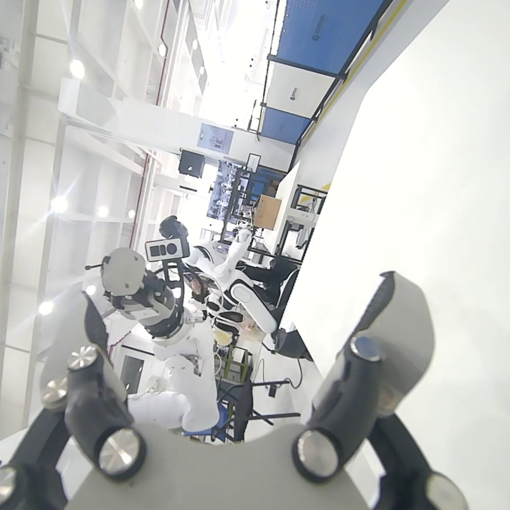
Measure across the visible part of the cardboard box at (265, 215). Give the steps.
Physical span ≈ 20.9 cm
Edge pixels: (263, 228), (270, 197)
Span in the image = sqrt((270 - 263)^2 + (228 - 197)^2) = 32 px
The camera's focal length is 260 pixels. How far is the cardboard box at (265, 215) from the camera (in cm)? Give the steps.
Distance = focal length * physical span / span in the image = 260 * 20.9 / 32 = 169.8 cm
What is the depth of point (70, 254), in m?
3.970
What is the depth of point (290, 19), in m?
2.521
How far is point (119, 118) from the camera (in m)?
3.759
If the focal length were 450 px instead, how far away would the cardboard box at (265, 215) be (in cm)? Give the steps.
Distance = focal length * physical span / span in the image = 450 * 20.9 / 32 = 293.9 cm
